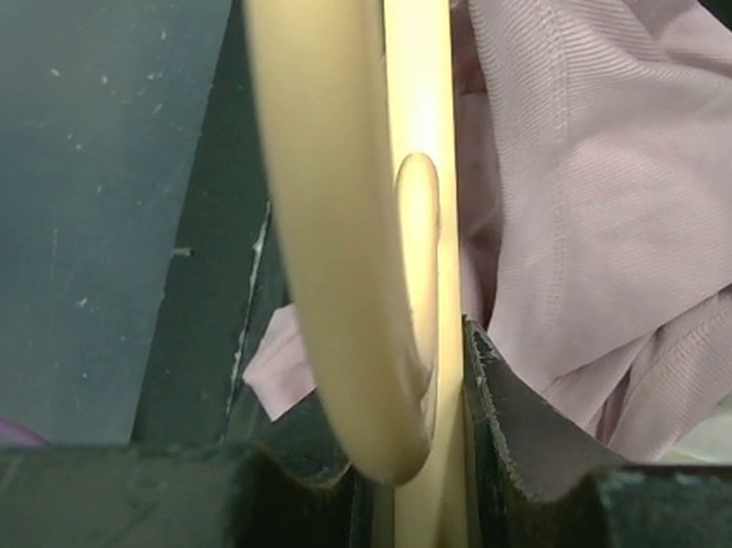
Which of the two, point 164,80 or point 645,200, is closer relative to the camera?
point 645,200

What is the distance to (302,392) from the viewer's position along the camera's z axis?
13.52 inches

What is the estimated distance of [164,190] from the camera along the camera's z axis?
1.285ft

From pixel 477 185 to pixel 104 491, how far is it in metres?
0.21

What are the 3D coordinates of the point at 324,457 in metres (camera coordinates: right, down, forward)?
(-0.004, 0.020, 0.077)

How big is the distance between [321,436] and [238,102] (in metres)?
0.33

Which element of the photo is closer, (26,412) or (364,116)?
(364,116)

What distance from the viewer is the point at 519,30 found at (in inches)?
6.18

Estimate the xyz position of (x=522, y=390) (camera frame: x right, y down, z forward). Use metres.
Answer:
(0.023, 0.017, 0.099)

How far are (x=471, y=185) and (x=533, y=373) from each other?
75 millimetres

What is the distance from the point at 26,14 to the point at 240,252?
20.9cm

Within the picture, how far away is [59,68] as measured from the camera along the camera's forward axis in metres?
0.42

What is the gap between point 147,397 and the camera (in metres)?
0.38

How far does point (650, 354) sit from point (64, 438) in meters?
0.31

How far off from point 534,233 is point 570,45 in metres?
0.06

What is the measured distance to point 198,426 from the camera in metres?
0.37

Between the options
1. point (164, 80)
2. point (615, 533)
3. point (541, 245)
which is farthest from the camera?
point (164, 80)

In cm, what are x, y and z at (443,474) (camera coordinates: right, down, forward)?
(1.2, 3.0, 10.0)

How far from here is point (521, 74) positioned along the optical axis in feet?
0.54

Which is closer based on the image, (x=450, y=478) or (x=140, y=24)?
(x=450, y=478)

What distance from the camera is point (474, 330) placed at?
13.2 centimetres

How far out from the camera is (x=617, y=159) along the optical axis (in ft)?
0.70

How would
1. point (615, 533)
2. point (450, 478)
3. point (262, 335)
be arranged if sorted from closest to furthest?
point (615, 533)
point (450, 478)
point (262, 335)
